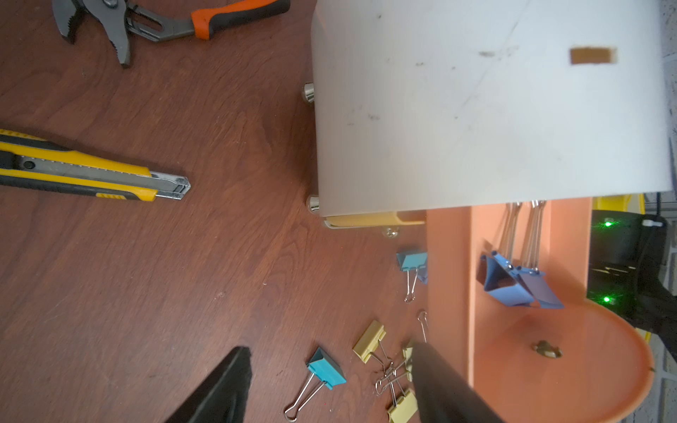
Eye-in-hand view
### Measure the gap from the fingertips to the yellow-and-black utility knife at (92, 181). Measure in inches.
8.9in.

